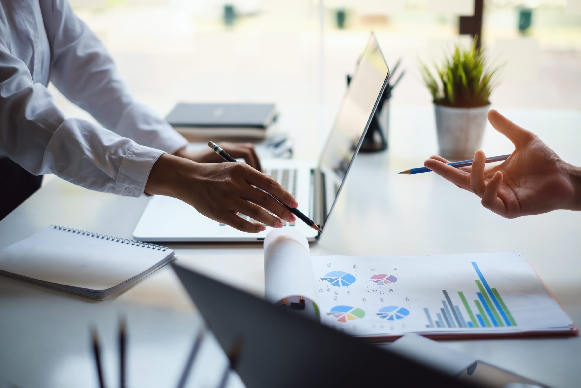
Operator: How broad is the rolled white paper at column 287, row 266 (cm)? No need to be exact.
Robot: 4 cm.
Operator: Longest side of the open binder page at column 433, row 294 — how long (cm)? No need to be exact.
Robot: 27 cm.
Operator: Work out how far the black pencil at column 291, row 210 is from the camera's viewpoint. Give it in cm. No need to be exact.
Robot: 66 cm.
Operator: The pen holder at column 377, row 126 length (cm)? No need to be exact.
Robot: 9 cm.
